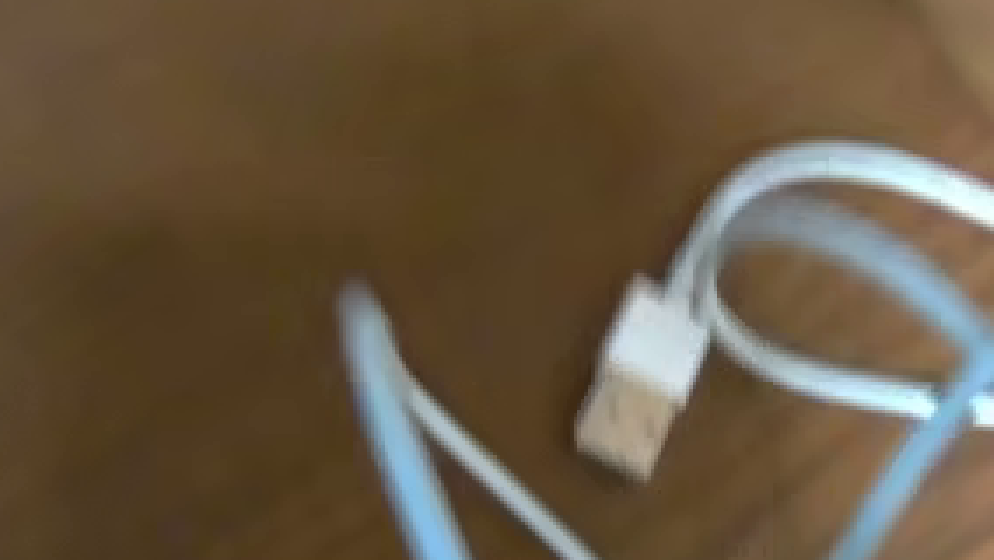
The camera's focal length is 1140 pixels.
Input: What's the real length of the white plug, longest dimension?
Output: 2.6 centimeters
Input: To grasp the white plug, what opening width is needed?
Output: 1.3 centimeters
Input: Work out how far the white plug is from the camera's viewpoint.
[A] 16.5 centimeters
[B] 8.2 centimeters
Output: A
